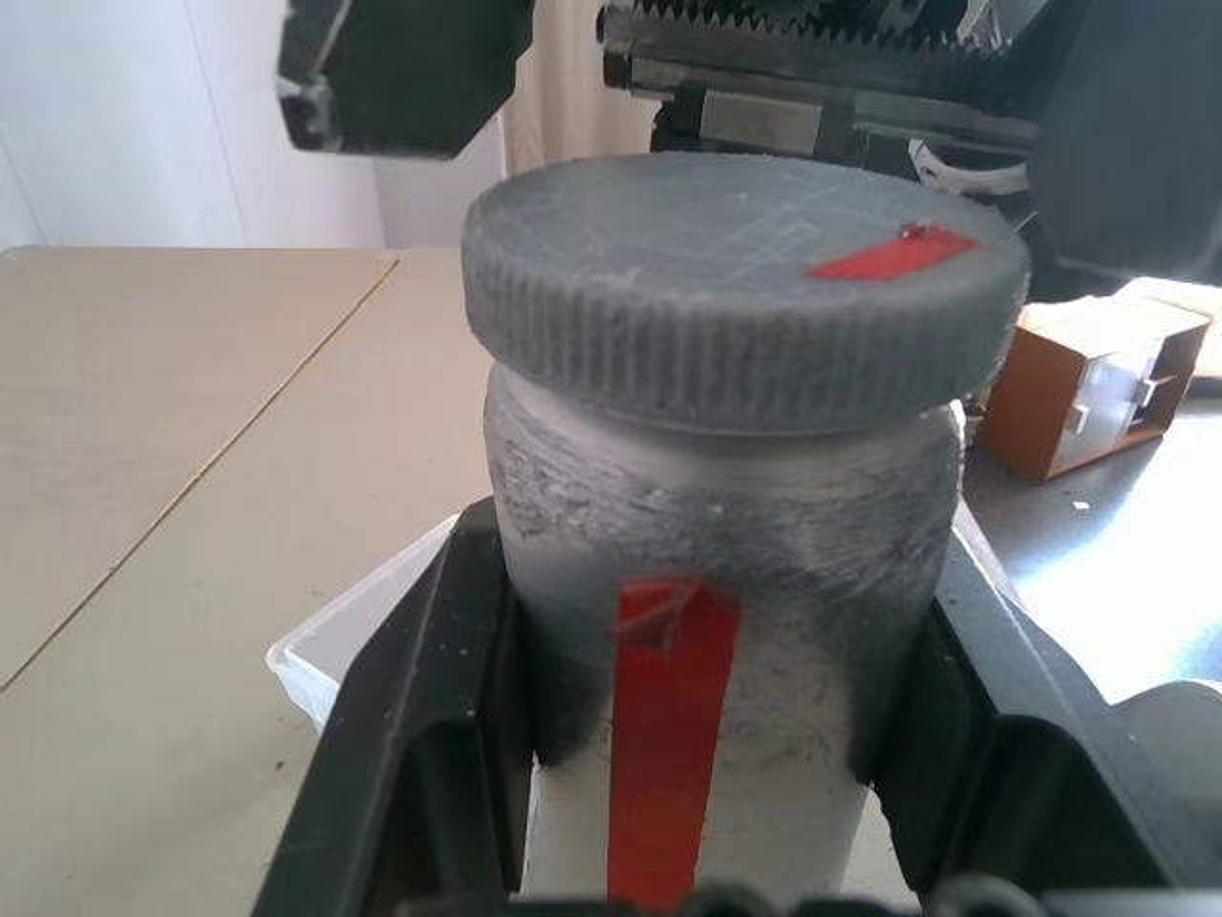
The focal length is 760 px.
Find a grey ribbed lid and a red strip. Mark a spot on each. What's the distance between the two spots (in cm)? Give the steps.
Grey ribbed lid: pixel (684, 344), depth ≈ 5.1 cm
Red strip: pixel (676, 625), depth ≈ 5.9 cm
Difference across the image ≈ 2.1 cm
Depth difference = 5.9 - 5.1 = 0.8 cm
Total distance = √(difference across the image² + depth difference²) = √(2.1² + 0.8²) = 2.2 cm
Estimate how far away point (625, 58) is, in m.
0.10
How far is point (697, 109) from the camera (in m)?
0.10
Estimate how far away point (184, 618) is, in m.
0.29
